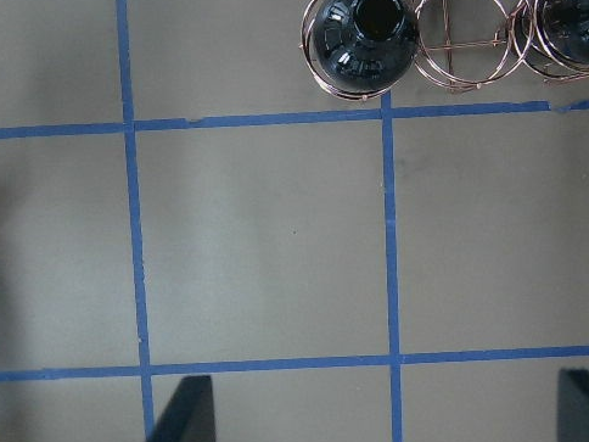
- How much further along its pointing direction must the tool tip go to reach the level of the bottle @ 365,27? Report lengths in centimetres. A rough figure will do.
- 13 centimetres in the pointing direction.
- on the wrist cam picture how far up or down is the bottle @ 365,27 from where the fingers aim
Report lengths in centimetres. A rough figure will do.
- 12 centimetres up in the wrist view.
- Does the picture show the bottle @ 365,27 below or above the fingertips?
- In the picture, the bottle @ 365,27 is above the fingertips.
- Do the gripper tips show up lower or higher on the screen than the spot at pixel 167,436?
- In the shot, the gripper tips appear higher than the spot at pixel 167,436.
